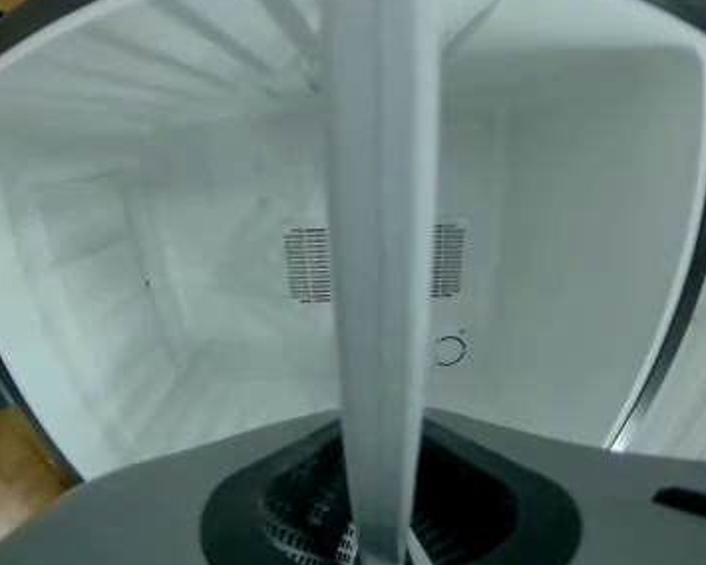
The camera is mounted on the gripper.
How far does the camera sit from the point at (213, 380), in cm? The z-distance from the camera to the point at (213, 380) is 37.7 centimetres.
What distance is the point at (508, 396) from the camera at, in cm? Measured from the camera, the point at (508, 396) is 33.4 centimetres away.
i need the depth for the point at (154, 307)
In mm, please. The depth of the point at (154, 307) is 320 millimetres.
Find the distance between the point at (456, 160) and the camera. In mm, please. The point at (456, 160) has a depth from the camera of 274 millimetres.
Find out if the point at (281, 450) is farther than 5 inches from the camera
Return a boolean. false
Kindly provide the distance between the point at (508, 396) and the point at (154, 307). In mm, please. As the crow flies, the point at (508, 396) to the point at (154, 307) is 438 millimetres.
